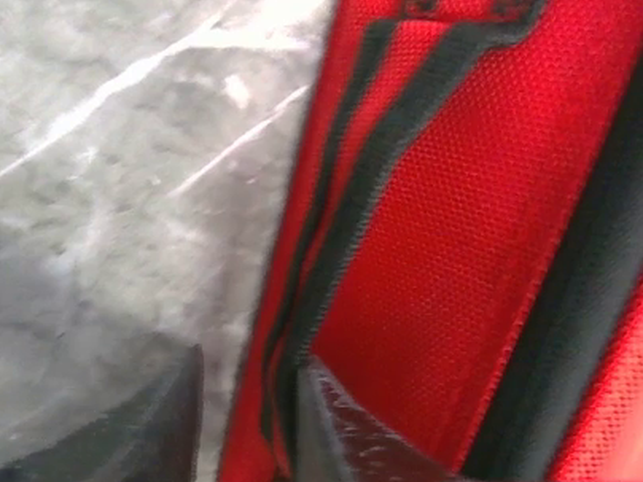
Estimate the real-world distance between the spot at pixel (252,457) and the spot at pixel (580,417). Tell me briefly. Close to 0.094 metres.
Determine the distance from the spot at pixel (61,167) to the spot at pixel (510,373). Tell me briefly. ~0.104 metres
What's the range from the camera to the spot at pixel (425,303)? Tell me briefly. 0.138 metres, roughly.
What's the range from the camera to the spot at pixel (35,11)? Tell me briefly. I'd estimate 0.123 metres.
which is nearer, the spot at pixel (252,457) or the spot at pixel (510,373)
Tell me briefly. That would be the spot at pixel (510,373).
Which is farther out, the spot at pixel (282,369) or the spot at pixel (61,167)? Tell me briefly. The spot at pixel (282,369).
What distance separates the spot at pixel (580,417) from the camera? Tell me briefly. Close to 0.119 metres.
